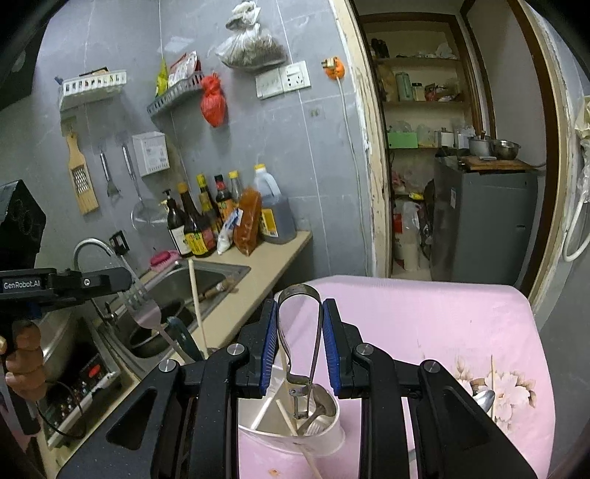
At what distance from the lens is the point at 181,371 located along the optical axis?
0.219 ft

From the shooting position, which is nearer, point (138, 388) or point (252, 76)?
point (138, 388)

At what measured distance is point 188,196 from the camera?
682 mm

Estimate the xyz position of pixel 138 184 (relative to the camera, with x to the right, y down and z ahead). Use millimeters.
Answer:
(-594, -245, 679)

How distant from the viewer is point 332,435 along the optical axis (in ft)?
0.49

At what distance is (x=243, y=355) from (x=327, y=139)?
2.092 feet

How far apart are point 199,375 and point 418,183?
6.389 ft

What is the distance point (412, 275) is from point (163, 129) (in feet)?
5.92

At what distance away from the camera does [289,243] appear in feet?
2.37

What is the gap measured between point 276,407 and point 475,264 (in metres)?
1.18

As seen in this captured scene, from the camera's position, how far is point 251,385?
0.07m

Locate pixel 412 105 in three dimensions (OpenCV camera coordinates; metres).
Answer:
(0.952, -1.176, 1.398)

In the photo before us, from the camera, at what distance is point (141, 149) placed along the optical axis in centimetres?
61.1

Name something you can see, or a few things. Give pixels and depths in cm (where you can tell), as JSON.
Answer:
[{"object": "long chopstick", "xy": [195, 295]}, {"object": "dark handle", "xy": [184, 339], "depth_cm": 22.5}, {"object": "metal fork", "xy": [148, 315]}, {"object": "pink-cloth table", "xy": [424, 313], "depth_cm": 35.3}, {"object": "white divided utensil holder", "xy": [332, 439], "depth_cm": 15.7}, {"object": "induction cooker", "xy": [85, 372]}]

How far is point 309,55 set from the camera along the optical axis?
46.9cm

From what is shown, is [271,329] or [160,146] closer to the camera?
[271,329]

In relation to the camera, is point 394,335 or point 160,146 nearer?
point 394,335

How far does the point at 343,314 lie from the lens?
386 millimetres
